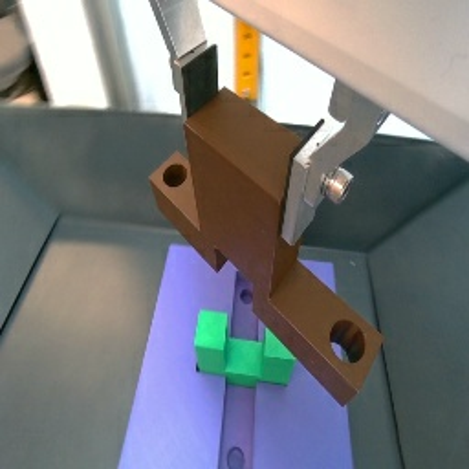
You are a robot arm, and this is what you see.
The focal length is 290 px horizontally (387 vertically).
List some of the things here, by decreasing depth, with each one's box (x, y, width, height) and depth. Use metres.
yellow perforated strip: [234, 20, 26, 81], 0.378 m
green plastic block: [225, 339, 37, 48], 0.322 m
purple plastic board: [119, 245, 233, 224], 0.302 m
green plastic block: [194, 310, 33, 64], 0.290 m
green plastic block: [262, 330, 33, 55], 0.285 m

